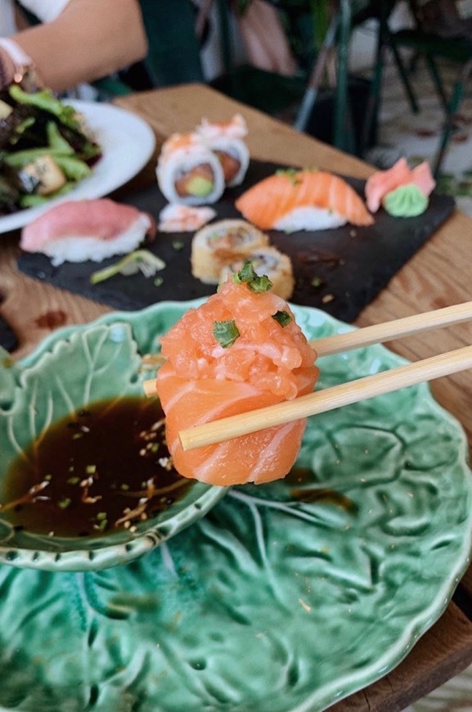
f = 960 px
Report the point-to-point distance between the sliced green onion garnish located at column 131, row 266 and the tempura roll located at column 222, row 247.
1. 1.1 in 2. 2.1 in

2.

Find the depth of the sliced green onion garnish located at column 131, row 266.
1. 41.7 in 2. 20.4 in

2.

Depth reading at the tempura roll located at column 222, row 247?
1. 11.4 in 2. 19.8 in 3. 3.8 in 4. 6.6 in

2.

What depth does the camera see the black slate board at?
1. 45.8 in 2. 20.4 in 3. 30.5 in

2.

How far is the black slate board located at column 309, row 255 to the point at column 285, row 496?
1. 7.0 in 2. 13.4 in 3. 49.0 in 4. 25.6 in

1.

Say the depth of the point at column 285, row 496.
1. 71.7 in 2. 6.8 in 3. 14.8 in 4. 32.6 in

3.

